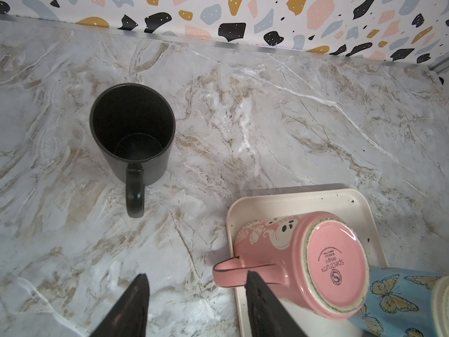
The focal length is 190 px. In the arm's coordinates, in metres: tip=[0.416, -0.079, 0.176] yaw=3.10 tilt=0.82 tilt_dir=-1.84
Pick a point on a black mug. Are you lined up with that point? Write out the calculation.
Black mug: pixel (132, 131)
Where the gripper would land, going straight down: (167, 261)
Gap right in the picture ~ -0.058 m
Gap up in the picture ~ 0.162 m
Picture right, in the arm's axes = (cos(yaw), sin(yaw)) = (cos(3.10), sin(3.10)) = (-0.999, 0.042)
Picture up, in the arm's axes = (-sin(yaw), cos(yaw)) = (-0.042, -0.999)
Move = gap right * picture right + gap up * picture up = -0.058 * (-0.999, 0.042) + 0.162 * (-0.042, -0.999) = (0.051, -0.164) m
Goal = tip + move = (0.416, -0.079) + (0.051, -0.164) = (0.467, -0.243) m
Length of the move = sqrt(0.051**2 + (-0.164)**2) = 0.172 m
Lined up (within 0.02 m)? 0.172 >= 0.02, so no
